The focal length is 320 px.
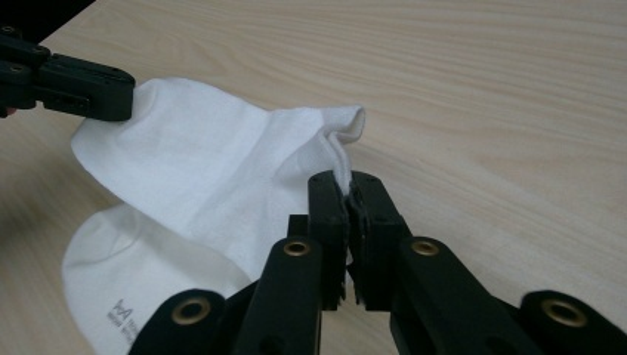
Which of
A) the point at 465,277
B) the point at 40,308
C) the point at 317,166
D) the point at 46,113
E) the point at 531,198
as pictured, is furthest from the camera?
the point at 46,113

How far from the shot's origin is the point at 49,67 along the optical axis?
0.161m

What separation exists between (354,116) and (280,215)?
46mm

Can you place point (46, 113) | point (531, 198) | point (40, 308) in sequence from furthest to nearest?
point (46, 113), point (40, 308), point (531, 198)

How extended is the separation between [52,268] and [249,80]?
184 millimetres

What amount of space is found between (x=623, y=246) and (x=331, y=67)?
0.191 m

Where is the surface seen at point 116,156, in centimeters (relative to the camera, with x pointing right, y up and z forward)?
(-10.7, 1.2, 17.4)

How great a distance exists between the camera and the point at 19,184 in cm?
25.6

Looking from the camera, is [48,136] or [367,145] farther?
[48,136]

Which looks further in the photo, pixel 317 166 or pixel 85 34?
pixel 85 34

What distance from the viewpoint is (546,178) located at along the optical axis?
0.516 feet

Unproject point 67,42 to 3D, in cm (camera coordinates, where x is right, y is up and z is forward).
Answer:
(-28.8, 15.8, 37.4)

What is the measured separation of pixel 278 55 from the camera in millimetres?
261

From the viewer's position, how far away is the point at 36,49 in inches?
6.49

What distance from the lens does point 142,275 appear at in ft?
0.592

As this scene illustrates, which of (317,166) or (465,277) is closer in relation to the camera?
(465,277)

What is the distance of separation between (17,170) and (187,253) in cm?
20.0

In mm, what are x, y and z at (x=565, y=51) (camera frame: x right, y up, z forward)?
(154, 77, 195)

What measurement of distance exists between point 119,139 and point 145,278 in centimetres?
7.9

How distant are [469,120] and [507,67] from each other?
4.9 cm

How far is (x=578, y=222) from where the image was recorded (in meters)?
0.144

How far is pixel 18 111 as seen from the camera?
0.317 m

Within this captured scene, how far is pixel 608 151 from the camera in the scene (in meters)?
0.157
